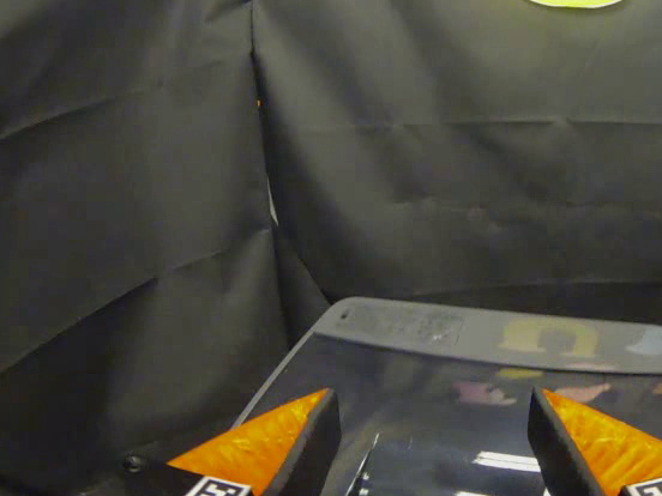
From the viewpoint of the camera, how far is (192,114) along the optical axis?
25.77 inches

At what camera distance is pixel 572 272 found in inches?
28.03

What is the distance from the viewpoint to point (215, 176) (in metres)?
0.71

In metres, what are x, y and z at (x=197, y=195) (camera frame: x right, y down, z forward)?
(-0.252, -0.106, 0.695)

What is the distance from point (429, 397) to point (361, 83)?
64.0 centimetres

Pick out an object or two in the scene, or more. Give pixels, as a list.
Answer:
- washing machine lid (444, 446)

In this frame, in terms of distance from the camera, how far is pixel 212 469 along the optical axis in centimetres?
9.4

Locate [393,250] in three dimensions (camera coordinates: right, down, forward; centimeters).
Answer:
(13.0, 0.7, 81.3)

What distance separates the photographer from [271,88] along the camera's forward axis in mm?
708

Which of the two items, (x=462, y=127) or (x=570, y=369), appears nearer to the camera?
(x=570, y=369)

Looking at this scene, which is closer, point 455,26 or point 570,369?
point 570,369

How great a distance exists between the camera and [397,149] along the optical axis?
735 mm

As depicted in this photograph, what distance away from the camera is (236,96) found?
69.4 centimetres

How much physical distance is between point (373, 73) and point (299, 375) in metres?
0.62

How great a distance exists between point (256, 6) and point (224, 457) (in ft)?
2.79

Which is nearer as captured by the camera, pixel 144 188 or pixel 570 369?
pixel 570 369

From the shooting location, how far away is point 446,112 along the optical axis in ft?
2.24

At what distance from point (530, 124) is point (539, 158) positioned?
81 mm
